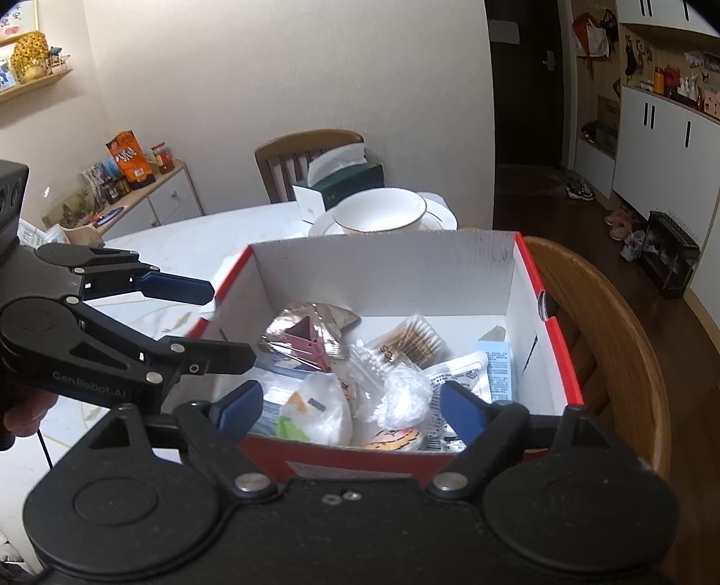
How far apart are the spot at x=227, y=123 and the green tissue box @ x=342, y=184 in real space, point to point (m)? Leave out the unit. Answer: 0.943
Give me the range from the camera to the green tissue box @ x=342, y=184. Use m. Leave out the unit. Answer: 0.537
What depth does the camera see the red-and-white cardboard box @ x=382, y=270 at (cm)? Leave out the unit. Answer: 34.0
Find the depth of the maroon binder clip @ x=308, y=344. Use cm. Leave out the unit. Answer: 27.2
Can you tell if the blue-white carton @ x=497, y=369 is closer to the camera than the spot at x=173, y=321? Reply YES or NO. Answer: YES
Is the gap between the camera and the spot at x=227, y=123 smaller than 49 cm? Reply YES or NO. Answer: NO
